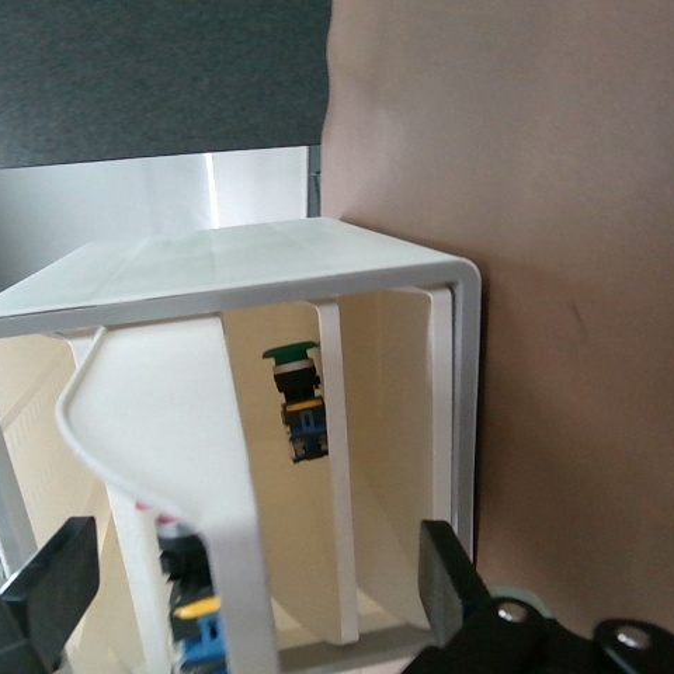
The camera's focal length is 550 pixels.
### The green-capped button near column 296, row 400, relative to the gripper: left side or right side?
right

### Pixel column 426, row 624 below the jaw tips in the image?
yes

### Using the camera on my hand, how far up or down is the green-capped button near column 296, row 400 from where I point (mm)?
7 up

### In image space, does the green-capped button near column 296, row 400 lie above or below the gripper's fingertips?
above

